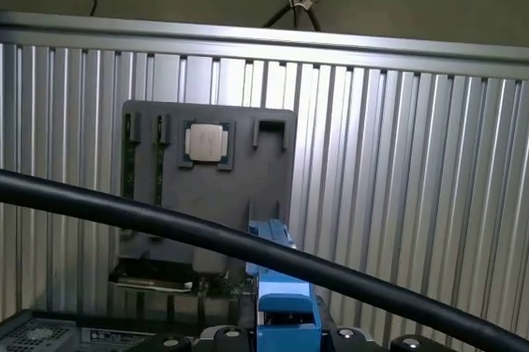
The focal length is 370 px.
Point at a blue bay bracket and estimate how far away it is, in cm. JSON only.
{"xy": [288, 346], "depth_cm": 11.5}
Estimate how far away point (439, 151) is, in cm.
44.6
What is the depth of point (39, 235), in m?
0.462
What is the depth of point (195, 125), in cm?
42.2
